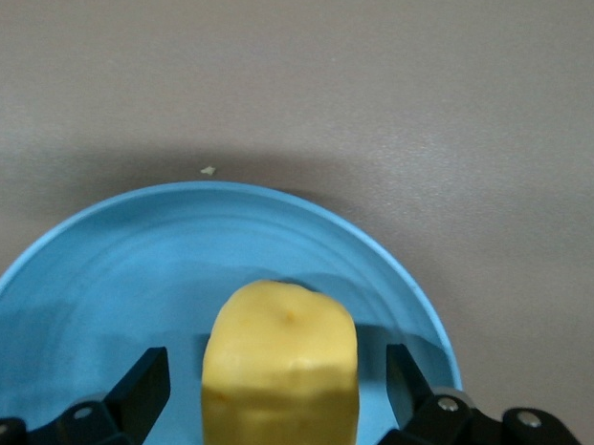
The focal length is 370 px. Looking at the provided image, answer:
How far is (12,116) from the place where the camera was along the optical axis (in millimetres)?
155

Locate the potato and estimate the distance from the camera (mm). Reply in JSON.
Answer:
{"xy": [279, 371], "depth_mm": 131}

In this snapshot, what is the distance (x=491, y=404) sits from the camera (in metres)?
0.170

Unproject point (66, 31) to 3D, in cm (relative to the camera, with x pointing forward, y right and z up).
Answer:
(15.0, -9.4, 7.8)

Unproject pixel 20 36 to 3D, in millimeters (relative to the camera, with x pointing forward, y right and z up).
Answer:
(151, -112, 76)

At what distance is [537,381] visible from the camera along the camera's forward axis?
168mm

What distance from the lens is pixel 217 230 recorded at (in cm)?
15.4

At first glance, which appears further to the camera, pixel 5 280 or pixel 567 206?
pixel 567 206

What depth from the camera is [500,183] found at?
157 mm

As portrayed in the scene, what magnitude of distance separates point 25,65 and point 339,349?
170 mm

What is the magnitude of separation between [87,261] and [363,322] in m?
0.118

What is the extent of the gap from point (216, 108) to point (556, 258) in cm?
16.1

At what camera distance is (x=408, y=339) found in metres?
0.157

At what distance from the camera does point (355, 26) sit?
0.149 m

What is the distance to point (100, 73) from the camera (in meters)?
0.152

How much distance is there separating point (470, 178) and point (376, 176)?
0.040 m

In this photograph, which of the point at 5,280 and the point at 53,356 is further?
the point at 53,356

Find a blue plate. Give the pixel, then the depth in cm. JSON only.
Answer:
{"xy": [118, 277], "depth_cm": 15.6}
